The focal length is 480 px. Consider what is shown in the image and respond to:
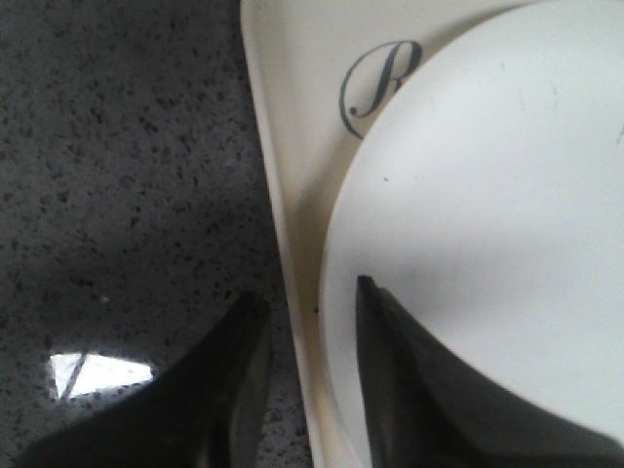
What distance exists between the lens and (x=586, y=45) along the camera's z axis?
0.537ft

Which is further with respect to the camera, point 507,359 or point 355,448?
point 507,359

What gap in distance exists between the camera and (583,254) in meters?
0.170

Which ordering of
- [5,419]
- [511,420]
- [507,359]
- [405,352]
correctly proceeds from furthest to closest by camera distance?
[507,359] → [5,419] → [405,352] → [511,420]

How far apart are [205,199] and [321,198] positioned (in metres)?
0.036

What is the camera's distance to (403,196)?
15.5 cm

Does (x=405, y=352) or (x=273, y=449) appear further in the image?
(x=273, y=449)

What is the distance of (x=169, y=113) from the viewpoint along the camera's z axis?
0.143 meters

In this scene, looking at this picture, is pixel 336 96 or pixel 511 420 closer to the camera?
pixel 511 420

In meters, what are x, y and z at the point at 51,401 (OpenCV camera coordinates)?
(-0.074, 0.053, 0.136)

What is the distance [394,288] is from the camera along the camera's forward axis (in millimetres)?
155

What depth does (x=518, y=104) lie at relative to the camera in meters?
0.164

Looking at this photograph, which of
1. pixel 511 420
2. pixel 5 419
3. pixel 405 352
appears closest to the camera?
pixel 511 420

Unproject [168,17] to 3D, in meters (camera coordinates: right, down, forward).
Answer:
(-0.043, -0.058, 0.143)

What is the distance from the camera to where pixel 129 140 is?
0.141 m

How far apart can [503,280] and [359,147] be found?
67 millimetres

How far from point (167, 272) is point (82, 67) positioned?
0.064 metres

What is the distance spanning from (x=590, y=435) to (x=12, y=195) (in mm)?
143

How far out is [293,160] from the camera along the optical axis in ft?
0.483

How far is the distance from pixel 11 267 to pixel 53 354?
2.7 cm

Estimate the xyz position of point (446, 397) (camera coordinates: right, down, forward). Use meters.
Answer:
(0.020, 0.028, 0.072)

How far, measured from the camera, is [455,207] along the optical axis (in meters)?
0.159

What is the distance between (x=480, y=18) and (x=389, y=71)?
0.120ft
